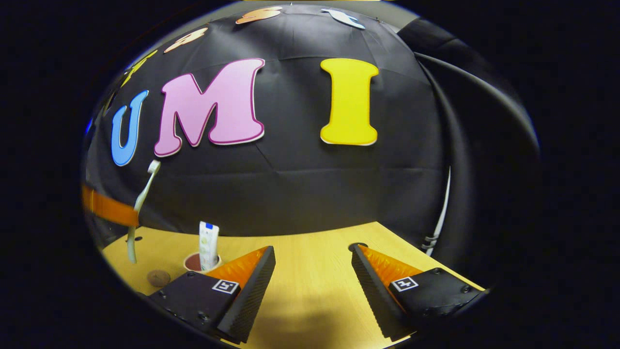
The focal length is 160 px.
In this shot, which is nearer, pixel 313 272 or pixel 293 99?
pixel 313 272

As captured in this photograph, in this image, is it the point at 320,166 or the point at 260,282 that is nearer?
the point at 260,282

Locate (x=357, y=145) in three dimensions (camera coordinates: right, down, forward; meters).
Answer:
(0.127, -0.101, 0.396)

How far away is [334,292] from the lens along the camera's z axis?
0.200 m

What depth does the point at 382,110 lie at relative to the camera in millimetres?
373

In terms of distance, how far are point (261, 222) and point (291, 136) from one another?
0.289 metres

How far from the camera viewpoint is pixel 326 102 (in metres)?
0.356

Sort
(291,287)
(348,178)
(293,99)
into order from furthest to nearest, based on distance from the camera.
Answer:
(348,178), (293,99), (291,287)

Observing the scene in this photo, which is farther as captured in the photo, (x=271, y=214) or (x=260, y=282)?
(x=271, y=214)

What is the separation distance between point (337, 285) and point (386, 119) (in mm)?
477

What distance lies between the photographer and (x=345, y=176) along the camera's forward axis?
1.371 feet

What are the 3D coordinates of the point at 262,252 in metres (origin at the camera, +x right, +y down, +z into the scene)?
(-0.044, 0.077, 0.123)

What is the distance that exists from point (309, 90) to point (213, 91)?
0.853 feet

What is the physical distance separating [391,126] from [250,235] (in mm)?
572

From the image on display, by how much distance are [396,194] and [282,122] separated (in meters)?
0.424

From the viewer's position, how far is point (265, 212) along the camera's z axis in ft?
1.367

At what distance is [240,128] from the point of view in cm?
33.7

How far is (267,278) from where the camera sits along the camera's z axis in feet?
0.331

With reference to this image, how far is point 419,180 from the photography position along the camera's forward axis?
0.445 meters

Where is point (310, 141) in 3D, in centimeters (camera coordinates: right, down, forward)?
(0.1, -10.6, 37.9)

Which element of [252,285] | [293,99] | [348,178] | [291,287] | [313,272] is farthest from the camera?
[348,178]

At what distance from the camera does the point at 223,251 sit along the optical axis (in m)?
0.345

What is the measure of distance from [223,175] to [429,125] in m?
0.679
